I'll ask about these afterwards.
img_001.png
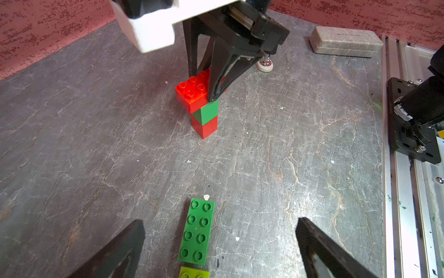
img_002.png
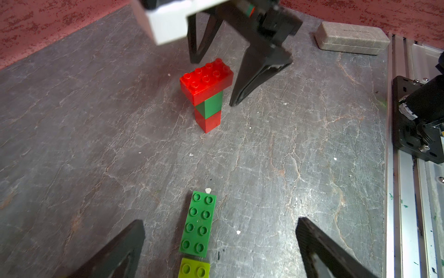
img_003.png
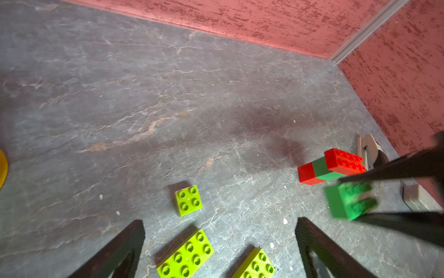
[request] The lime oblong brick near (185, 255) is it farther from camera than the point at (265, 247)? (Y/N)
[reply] N.
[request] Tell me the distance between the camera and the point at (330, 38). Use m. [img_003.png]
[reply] 0.632 m.
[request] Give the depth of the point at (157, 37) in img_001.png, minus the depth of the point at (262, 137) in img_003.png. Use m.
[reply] -0.245 m.
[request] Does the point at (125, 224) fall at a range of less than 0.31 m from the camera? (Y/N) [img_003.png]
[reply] Y.
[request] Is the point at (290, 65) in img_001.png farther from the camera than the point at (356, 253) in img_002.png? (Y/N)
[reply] Y.
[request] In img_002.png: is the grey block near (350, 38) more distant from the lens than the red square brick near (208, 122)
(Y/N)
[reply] Y.
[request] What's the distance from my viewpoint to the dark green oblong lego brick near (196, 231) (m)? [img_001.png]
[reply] 0.187 m.
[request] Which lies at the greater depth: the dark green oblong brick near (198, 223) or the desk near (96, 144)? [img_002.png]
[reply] The desk.
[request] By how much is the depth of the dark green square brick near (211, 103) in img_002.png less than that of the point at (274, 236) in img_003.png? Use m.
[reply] 0.041 m.
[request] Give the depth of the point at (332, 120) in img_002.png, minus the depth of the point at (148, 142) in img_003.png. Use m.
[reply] 0.049 m.
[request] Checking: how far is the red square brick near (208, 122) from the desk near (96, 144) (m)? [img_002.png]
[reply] 0.181 m.
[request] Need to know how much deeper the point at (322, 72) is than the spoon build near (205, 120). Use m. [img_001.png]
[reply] 0.143 m.
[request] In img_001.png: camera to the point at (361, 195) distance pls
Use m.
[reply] 0.236 m.
